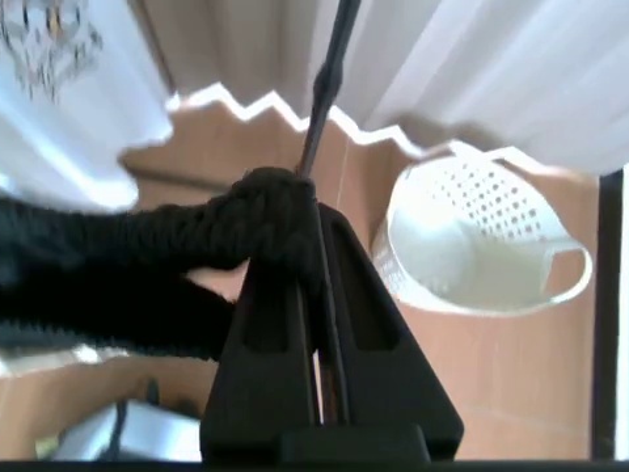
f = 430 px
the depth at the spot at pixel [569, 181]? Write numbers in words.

one hundred forty-six centimetres

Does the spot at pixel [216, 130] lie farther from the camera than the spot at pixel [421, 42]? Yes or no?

yes

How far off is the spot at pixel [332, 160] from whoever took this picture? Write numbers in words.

one hundred thirty-seven centimetres

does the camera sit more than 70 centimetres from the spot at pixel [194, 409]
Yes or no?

yes

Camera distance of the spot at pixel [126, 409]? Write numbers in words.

eighty-nine centimetres

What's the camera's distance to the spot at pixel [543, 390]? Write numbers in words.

one hundred thirty centimetres

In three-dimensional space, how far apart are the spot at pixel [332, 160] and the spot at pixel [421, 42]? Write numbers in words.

fifty centimetres

